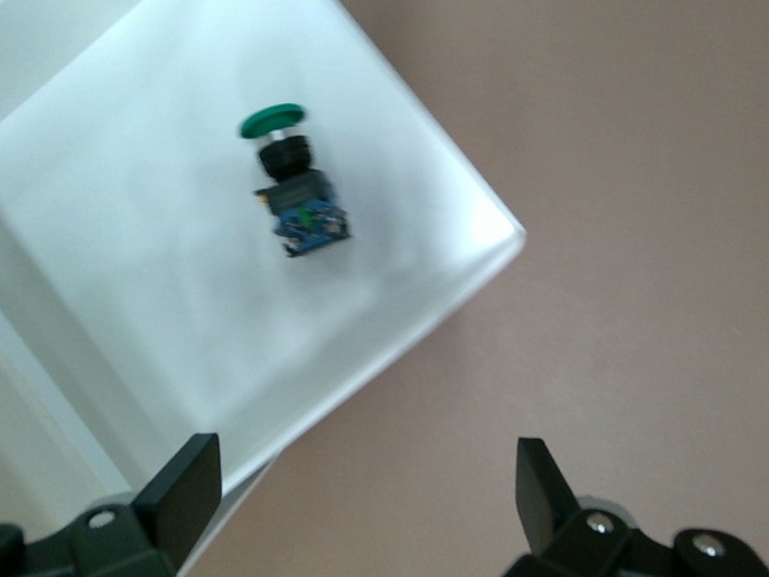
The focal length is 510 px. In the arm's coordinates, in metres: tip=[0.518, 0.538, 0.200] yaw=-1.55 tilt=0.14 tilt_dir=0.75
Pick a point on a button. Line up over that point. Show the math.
Button: pixel (295, 197)
Where the gripper would land: (415, 344)
Gap right in the image ~ -0.054 m
Gap up in the image ~ 0.095 m
Image right, in the arm's axes = (cos(yaw), sin(yaw)) = (cos(-1.55), sin(-1.55)) = (0.021, -1.000)
Image up, in the arm's axes = (-sin(yaw), cos(yaw)) = (1.000, 0.021)
Move = gap right * image right + gap up * image up = -0.054 * (0.021, -1.000) + 0.095 * (1.000, 0.021) = (0.094, 0.056) m
Goal = tip + move = (0.518, 0.538) + (0.094, 0.056) = (0.612, 0.594) m
Distance to move = sqrt(0.094**2 + 0.056**2) = 0.109 m
Already lined up (within 0.02 m)? 0.109 >= 0.02, so no
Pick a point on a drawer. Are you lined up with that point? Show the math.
Drawer: pixel (131, 290)
Where the gripper would land: (415, 344)
Gap right in the image ~ -0.174 m
Gap up in the image ~ 0.046 m
Image right, in the arm's axes = (cos(yaw), sin(yaw)) = (cos(-1.55), sin(-1.55)) = (0.021, -1.000)
Image up, in the arm's axes = (-sin(yaw), cos(yaw)) = (1.000, 0.021)
Move = gap right * image right + gap up * image up = -0.174 * (0.021, -1.000) + 0.046 * (1.000, 0.021) = (0.042, 0.175) m
Goal = tip + move = (0.518, 0.538) + (0.042, 0.175) = (0.560, 0.713) m
Distance to move = sqrt(0.042**2 + 0.175**2) = 0.180 m
Lined up (within 0.02 m)? 0.180 >= 0.02, so no
